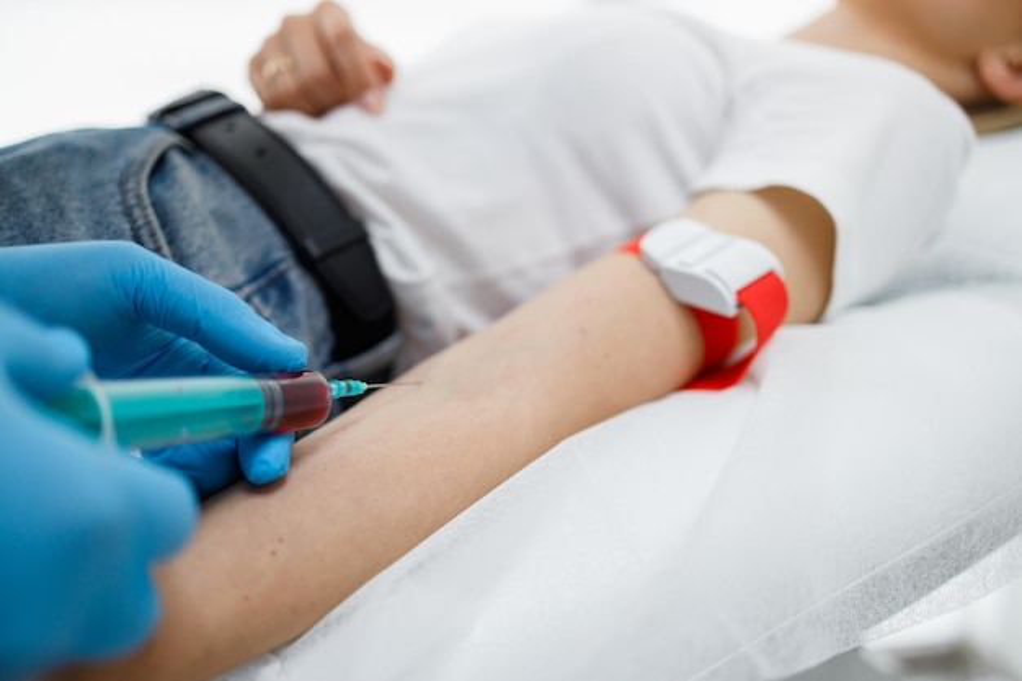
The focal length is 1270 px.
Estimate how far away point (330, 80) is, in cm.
68.6
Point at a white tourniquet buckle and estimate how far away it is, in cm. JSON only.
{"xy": [706, 263], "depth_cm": 53.4}
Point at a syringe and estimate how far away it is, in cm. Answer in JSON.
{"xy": [204, 407], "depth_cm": 40.3}
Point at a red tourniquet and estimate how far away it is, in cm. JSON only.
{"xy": [727, 329], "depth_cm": 55.7}
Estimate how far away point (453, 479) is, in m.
0.480
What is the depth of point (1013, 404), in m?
0.522
